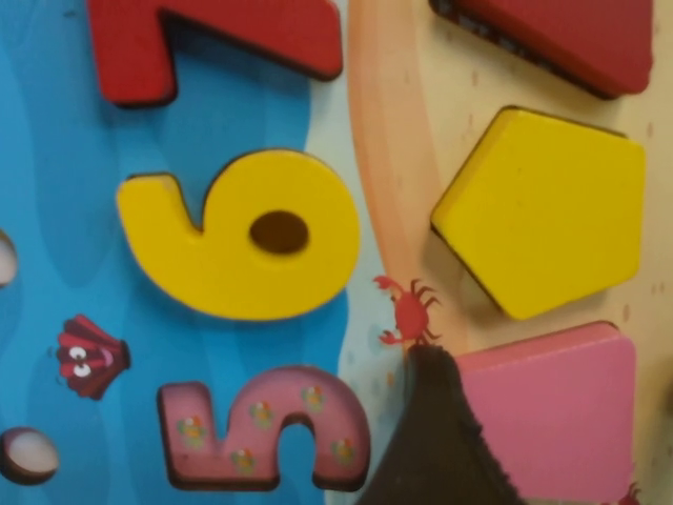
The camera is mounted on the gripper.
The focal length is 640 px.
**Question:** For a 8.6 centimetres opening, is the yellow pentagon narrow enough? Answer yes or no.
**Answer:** yes

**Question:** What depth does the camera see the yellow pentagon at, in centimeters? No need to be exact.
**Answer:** about 11 centimetres

